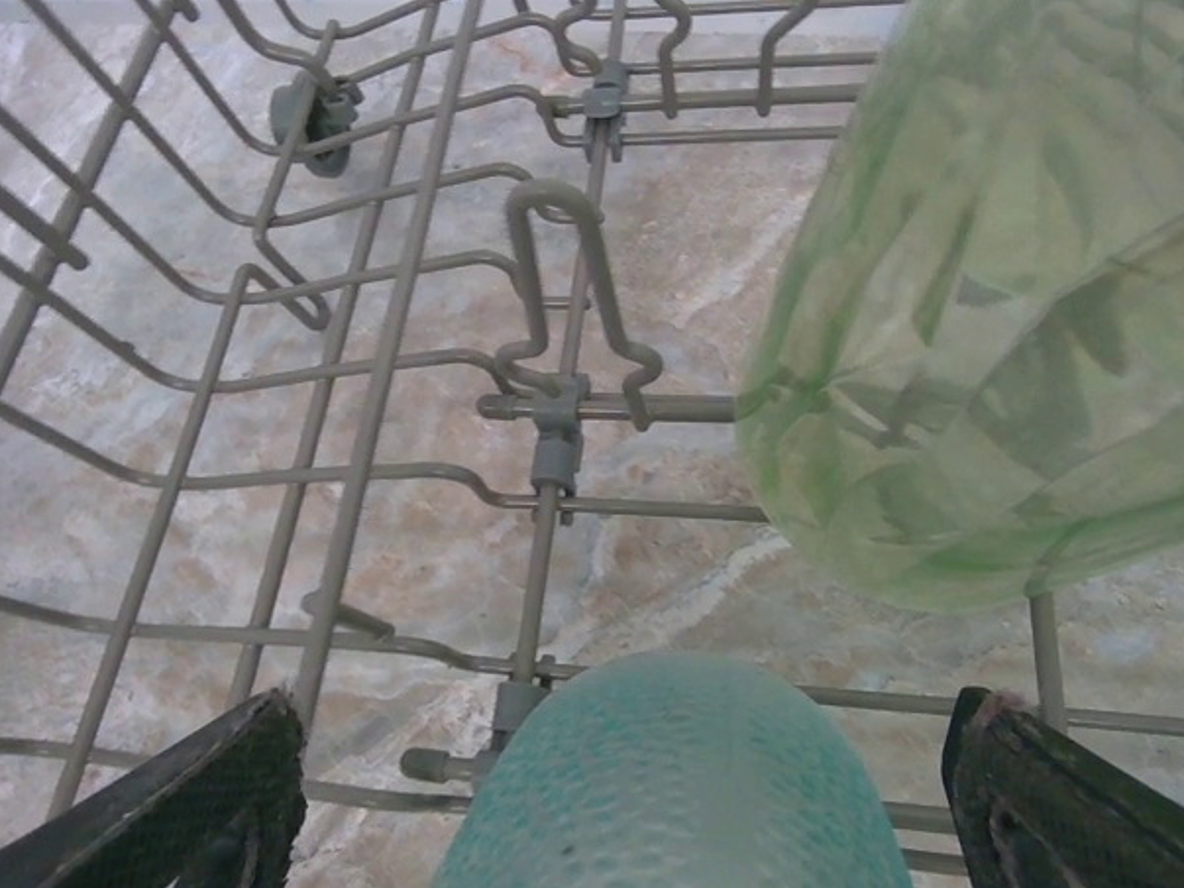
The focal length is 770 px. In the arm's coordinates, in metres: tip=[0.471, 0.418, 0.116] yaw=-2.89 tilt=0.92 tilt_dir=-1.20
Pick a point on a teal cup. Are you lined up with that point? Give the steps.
Teal cup: pixel (666, 796)
Going straight down, the gripper lands at: (620, 733)
Offset right in the image ≈ 0.007 m
Offset up in the image ≈ -0.008 m
Image right, in the arm's axes = (cos(yaw), sin(yaw)) = (cos(-2.89), sin(-2.89)) = (-0.969, -0.249)
Image up, in the arm's axes = (-sin(yaw), cos(yaw)) = (0.249, -0.969)
Move = offset right · image right + offset up · image up = 0.007 · (-0.969, -0.249) + (-0.008) · (0.249, -0.969) = (-0.009, 0.006) m
Goal = tip + move = (0.471, 0.418) + (-0.009, 0.006) = (0.462, 0.424) m
Distance to move = √((-0.009)² + 0.006²) = 0.011 m
Lined up (within 0.02 m)? 0.011 < 0.02, so yes
